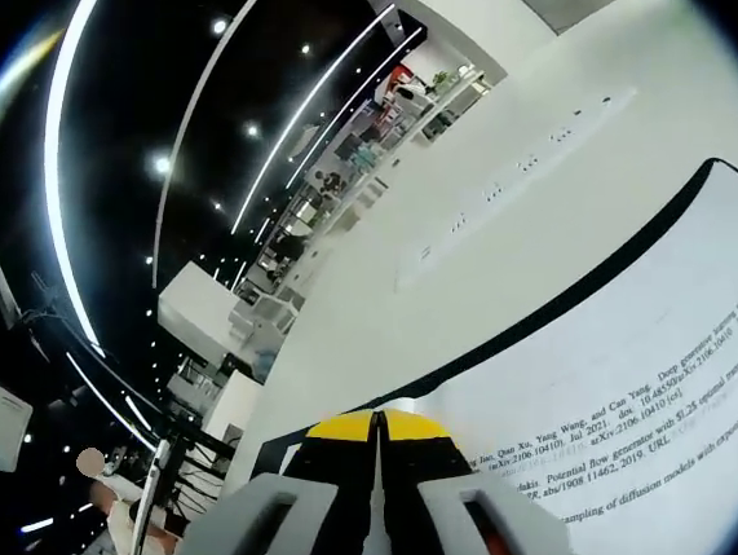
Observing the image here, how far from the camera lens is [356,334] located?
26.9 centimetres

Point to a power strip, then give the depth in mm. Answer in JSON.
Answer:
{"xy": [518, 171], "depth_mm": 191}

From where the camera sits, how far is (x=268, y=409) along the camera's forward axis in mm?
376

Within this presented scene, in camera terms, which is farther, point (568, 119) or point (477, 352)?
point (568, 119)

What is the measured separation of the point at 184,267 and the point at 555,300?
529.0 centimetres

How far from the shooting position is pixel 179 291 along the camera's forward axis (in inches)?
148.34

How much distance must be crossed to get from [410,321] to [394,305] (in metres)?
0.041

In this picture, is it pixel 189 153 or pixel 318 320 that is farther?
pixel 189 153

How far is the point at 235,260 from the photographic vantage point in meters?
4.831

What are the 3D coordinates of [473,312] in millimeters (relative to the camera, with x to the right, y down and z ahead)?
(58, 19, 142)

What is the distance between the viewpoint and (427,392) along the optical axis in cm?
12.9

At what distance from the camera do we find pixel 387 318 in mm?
232

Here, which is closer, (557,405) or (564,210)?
(557,405)

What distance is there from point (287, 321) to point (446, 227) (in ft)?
10.184

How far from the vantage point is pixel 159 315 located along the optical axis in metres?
3.659

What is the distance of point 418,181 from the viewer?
0.499 m

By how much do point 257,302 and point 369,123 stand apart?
3.494 m

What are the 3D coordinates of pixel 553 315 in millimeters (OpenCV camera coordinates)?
(75, 14, 92)

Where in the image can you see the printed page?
(619, 417)
